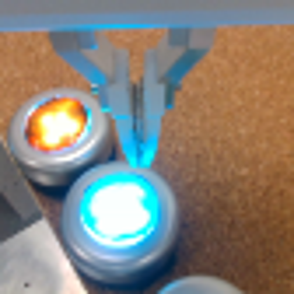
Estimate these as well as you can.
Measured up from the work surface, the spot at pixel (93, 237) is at 41 mm.
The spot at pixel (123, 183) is 47 mm above the work surface.
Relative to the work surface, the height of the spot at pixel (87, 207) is 46 mm.
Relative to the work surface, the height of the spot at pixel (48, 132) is 44 mm.
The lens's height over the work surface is 231 mm.
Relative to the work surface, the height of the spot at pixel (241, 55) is 0 mm.
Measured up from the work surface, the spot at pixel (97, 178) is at 40 mm.
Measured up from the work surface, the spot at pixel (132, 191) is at 47 mm.
